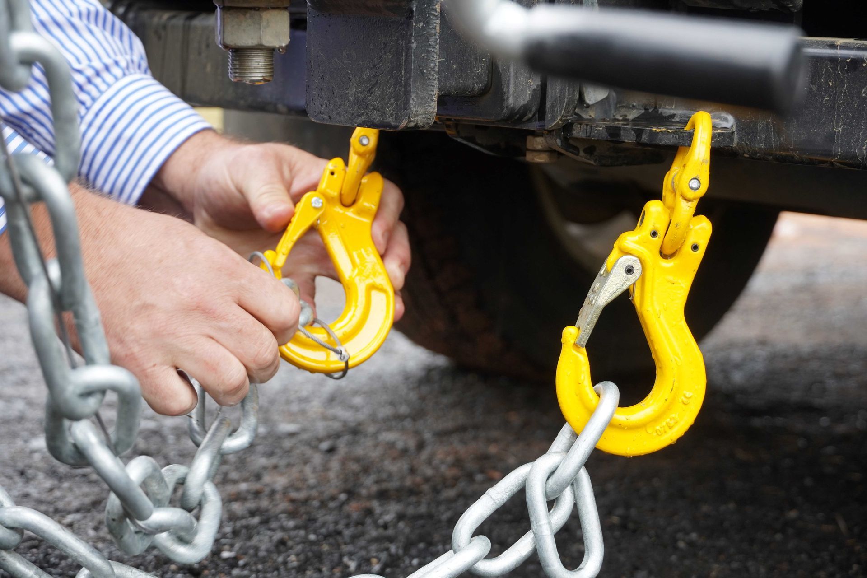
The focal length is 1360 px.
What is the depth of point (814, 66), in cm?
64.0
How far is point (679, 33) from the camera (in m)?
0.452
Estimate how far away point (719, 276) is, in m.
1.066
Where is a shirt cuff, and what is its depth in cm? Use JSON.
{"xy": [132, 135], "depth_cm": 81.2}
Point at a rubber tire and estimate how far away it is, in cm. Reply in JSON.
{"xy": [526, 268], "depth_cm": 100.6}
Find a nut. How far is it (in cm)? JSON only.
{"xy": [252, 28], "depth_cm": 67.9}
